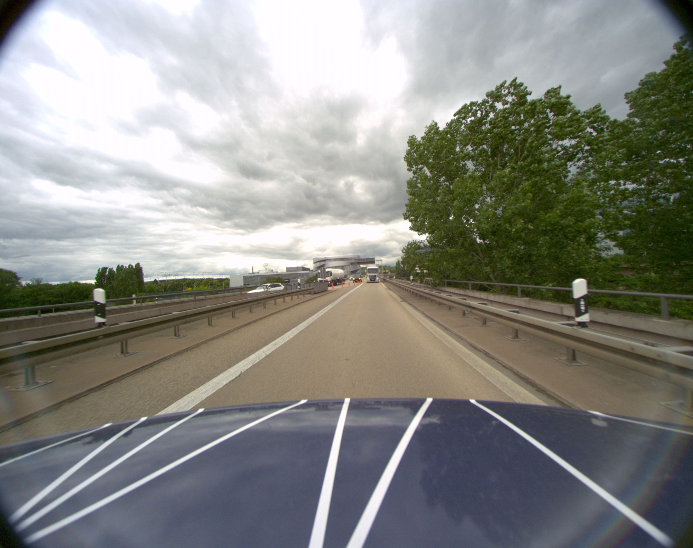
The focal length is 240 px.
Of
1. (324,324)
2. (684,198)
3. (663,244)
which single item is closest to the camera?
(324,324)

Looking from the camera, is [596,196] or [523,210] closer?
[523,210]

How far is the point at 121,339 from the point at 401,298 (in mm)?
13777

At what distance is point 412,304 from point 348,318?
4.42m

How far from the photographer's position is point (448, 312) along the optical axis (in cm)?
910

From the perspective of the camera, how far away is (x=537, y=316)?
18.2ft

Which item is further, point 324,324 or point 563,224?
point 563,224

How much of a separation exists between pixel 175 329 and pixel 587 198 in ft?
42.9

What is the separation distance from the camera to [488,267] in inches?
450

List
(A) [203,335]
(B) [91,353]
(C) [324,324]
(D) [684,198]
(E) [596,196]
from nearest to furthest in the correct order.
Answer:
(B) [91,353]
(A) [203,335]
(C) [324,324]
(E) [596,196]
(D) [684,198]

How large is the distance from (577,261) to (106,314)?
19860mm

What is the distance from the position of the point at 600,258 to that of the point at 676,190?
6.12 meters

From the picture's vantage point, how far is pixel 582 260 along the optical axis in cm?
1004

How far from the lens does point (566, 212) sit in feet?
29.6

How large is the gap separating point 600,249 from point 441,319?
1393 cm

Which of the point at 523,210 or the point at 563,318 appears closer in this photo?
the point at 563,318

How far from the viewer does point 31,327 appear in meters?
8.83

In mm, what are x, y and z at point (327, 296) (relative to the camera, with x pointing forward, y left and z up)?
(19491, 1651, -1594)

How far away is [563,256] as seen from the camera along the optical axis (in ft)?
32.3

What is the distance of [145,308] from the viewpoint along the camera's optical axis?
11.5 metres

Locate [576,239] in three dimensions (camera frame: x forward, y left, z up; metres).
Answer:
(8.73, -8.20, 1.33)

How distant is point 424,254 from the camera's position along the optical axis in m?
15.0

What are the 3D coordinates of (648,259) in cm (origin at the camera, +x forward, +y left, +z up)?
(1929, -2384, 134)
